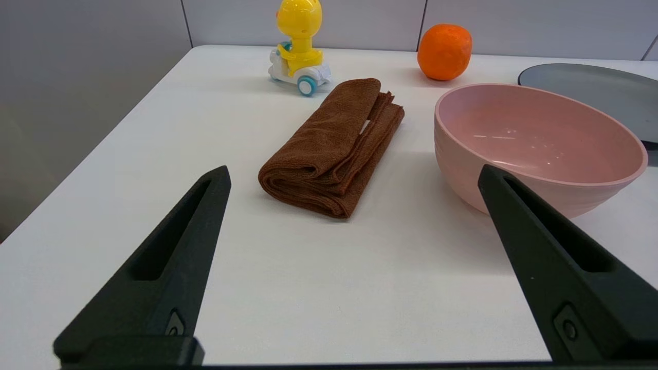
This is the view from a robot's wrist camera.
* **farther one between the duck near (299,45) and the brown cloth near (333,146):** duck
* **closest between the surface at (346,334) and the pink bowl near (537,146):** surface at (346,334)
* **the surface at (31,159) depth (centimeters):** 79.0
